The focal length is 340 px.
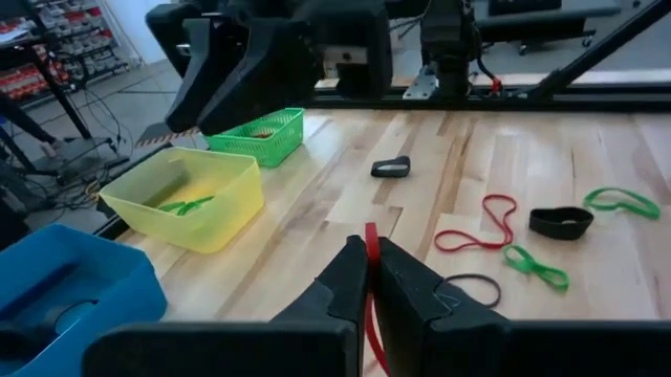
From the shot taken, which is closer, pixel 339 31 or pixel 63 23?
pixel 339 31

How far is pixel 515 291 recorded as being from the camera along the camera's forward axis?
0.958 feet

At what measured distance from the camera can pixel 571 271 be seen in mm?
298

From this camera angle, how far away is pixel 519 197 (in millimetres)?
388

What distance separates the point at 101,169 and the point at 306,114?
2782 millimetres

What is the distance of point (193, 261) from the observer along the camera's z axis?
1.297 feet

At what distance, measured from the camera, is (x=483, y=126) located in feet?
1.75

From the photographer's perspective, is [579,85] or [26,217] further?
[26,217]

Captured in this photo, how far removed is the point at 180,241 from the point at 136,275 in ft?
0.34

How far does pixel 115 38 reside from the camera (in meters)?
5.31

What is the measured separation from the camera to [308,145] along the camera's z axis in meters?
0.59

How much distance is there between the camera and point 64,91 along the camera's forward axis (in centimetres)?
303.4

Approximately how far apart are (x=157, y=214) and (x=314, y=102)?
1.389 ft

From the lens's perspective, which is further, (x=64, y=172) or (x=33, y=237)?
(x=64, y=172)

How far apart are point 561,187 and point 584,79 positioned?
1.007 ft

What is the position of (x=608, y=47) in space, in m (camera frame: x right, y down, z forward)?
(0.369, -0.197, 0.459)

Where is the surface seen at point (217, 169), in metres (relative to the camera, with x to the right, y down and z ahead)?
(-0.174, -0.032, 0.488)

